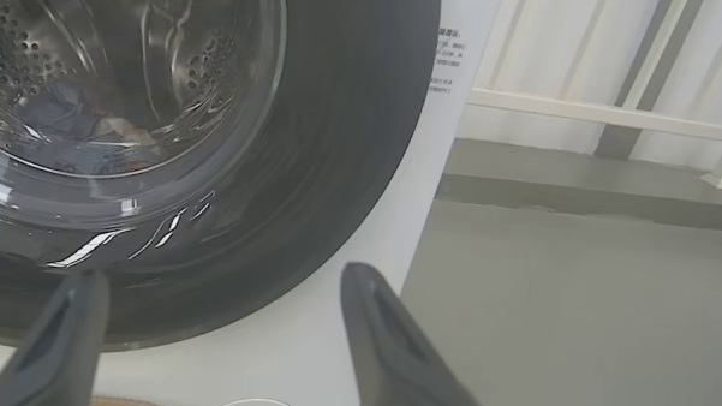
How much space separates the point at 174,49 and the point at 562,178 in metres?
1.259

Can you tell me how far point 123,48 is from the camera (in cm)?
38.5

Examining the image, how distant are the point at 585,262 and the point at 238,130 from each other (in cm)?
101.4

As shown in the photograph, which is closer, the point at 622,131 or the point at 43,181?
the point at 43,181

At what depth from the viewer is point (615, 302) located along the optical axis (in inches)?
45.26

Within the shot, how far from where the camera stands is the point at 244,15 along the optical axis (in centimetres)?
37.1

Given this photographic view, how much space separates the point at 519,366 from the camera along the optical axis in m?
0.907

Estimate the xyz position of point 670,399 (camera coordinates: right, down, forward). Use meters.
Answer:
(0.435, 0.280, 0.936)

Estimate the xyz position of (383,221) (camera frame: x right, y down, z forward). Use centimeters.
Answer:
(1.7, 1.6, 48.0)

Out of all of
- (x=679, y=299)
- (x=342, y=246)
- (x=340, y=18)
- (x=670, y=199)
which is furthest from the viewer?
(x=670, y=199)

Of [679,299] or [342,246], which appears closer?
[342,246]

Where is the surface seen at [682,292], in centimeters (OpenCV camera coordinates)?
(60.1, 16.9, 124.7)

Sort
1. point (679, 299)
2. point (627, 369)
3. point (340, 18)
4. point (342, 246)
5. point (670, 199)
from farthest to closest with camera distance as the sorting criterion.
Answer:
point (670, 199) > point (679, 299) > point (627, 369) > point (342, 246) > point (340, 18)

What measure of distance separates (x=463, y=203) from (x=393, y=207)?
0.938m

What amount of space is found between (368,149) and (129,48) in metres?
0.180

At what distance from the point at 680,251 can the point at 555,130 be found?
0.405 meters

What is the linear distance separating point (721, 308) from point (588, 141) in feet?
1.893

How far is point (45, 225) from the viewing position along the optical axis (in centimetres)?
40.3

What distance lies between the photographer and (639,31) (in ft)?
4.782

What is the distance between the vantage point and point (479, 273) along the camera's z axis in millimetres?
1122

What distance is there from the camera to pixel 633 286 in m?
1.216

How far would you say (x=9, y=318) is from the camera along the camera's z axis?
0.389 meters

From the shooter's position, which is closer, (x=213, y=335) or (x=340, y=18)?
(x=340, y=18)
